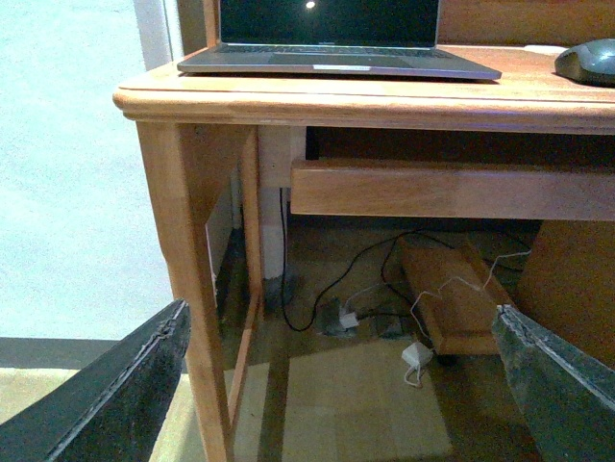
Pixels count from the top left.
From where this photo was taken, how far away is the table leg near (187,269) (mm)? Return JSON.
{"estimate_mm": 399}
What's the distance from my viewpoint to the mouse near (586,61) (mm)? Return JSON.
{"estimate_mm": 360}
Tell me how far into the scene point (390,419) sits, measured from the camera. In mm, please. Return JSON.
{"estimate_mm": 885}
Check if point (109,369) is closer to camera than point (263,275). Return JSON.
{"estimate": true}
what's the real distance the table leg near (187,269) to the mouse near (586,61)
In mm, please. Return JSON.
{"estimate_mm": 439}
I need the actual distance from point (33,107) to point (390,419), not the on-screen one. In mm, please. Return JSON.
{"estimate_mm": 931}
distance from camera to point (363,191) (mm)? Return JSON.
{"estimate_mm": 344}
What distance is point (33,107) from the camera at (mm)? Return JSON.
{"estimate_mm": 601}
